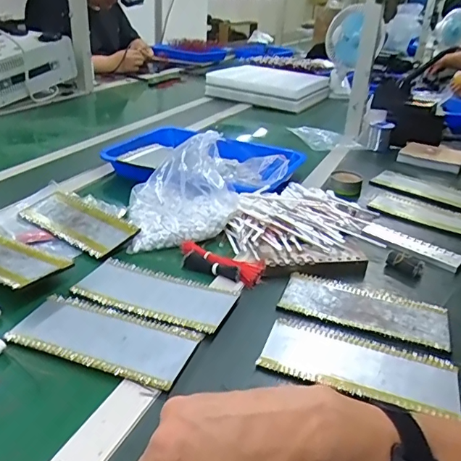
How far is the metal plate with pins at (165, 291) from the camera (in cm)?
59.1
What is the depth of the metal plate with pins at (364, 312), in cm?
58.8
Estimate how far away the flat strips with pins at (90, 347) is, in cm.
51.6
